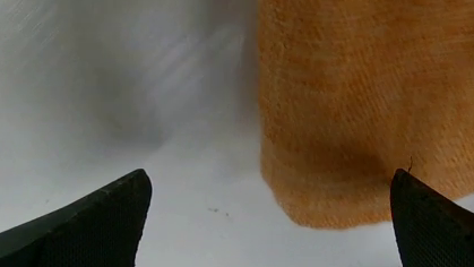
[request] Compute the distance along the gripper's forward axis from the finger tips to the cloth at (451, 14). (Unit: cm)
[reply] Along where the gripper points, the separation between its tips and the cloth at (451, 14) is 3.9 cm.
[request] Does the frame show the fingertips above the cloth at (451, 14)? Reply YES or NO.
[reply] NO.
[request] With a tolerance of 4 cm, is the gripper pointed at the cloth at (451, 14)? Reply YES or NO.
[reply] NO
